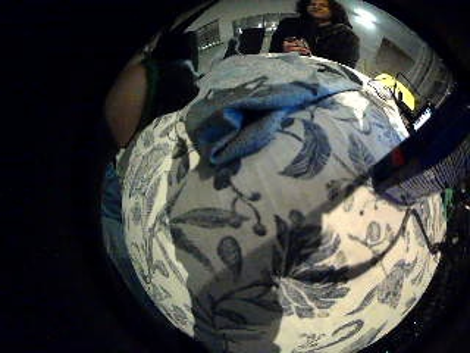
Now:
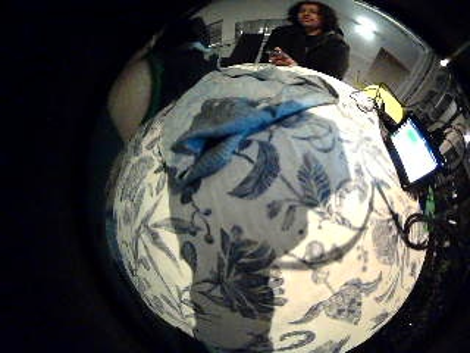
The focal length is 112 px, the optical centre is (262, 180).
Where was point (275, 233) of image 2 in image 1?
[338, 215]
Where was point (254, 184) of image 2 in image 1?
[308, 163]
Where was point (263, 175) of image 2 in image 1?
[316, 153]
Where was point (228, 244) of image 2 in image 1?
[286, 234]
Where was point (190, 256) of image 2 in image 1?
[231, 255]
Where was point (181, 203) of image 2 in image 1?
[215, 189]
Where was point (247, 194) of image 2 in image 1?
[302, 174]
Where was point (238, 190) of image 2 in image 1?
[291, 169]
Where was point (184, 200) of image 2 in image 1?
[218, 186]
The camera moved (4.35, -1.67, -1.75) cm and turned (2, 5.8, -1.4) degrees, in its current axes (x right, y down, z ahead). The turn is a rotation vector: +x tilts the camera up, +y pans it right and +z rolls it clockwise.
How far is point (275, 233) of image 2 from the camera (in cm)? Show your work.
Same point in image 1: (338, 215)
Lens distortion: too large to triangulate
Depth by eye ≈ 10.4 cm
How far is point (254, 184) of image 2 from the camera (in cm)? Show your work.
Same point in image 1: (308, 163)
Lens distortion: small
With the camera's turn undone = (308, 163) rotated by (-2, -5.8, 1.4) degrees = (295, 168)
Shift in x = 295 − 254 = 41 px
Pixels from centre = 295 − 262 = 33 px
Depth = (focal length × move right − pixels from centre × move ahead) ÷ shift = (112 × 4.35 − 33 × (-1.75)) ÷ 41 = (487.2 − (-57.75)) ÷ 41 = 544.95 ÷ 41 = 13.3 cm
